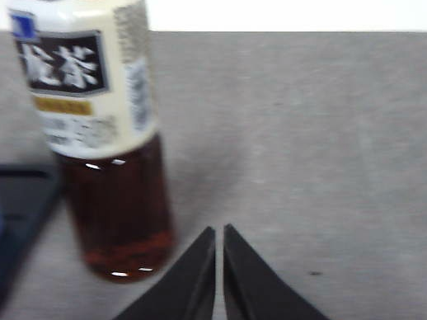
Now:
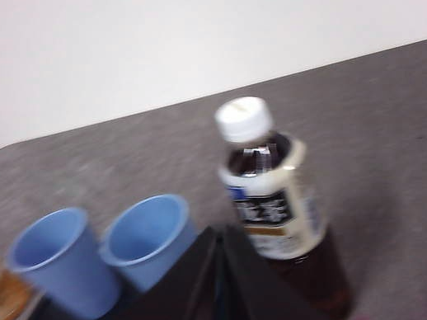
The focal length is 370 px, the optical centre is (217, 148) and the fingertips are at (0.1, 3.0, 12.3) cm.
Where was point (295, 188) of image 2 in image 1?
[116, 40]
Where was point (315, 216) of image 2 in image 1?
[141, 100]
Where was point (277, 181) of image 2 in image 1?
[87, 16]
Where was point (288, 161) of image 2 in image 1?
out of view
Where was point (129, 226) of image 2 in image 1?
out of view
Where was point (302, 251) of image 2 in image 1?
[113, 149]
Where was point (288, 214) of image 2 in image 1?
[99, 81]
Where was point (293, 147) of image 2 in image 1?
out of view
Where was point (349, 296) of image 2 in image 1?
[172, 243]
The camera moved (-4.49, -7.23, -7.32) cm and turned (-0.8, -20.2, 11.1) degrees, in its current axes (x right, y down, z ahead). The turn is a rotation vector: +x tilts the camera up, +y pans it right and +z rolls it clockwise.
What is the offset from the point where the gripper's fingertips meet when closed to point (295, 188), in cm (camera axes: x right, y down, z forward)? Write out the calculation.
Match in image 1: (116, 40)
Lens distortion: small
Without the rotation = (116, 40) rotated by (0.8, 20.2, -11.1) degrees = (229, 47)
Shift in y = 47 - 188 = -141 px
Pixels from centre = 47 - 148 = -101 px
Depth = (focal length * move down - pixels from centre * move ahead) / shift = (370 * (-7.23) - (-101) * (-7.32)) / (-141) = (-2675.1 - 739.32) / (-141) = -3414.42 / (-141) = 24.2 cm
Right of the camera = (x - centre x) * depth / focal length = (295 - 217) * 24.2 / 370 = 5.1 cm
Down from the camera = (y - centre y) * depth / focal length = (188 - 148) * 24.2 / 370 = 2.6 cm
From the fingertips = (right, down, depth) - fingertips = (5.1, 2.6, 24.2) - (0.1, 3.0, 12.3) = (5.0, -0.4, 11.9) cm
Would the fingertips close on that exact spot? no
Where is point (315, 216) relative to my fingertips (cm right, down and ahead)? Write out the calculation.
Match in image 1: (141, 100)
Lens distortion: small
Without the rotation = (141, 100) rotated by (0.8, 20.2, -11.1) degrees = (264, 98)
Shift in y = 98 - 216 = -118 px
Pixels from centre = 98 - 148 = -50 px
Depth = (focal length * move down - pixels from centre * move ahead) / shift = (370 * (-7.23) - (-50) * (-7.32)) / (-118) = (-2675.1 - 366) / (-118) = -3041.1 / (-118) = 25.8 cm
Right of the camera = (x - centre x) * depth / focal length = (315 - 217) * 25.8 / 370 = 6.8 cm
Down from the camera = (y - centre y) * depth / focal length = (216 - 148) * 25.8 / 370 = 4.7 cm
From the fingertips = (right, down, depth) - fingertips = (6.8, 4.7, 25.8) - (0.1, 3.0, 12.3) = (6.7, 1.7, 13.5) cm
Would the fingertips close on that exact spot? no
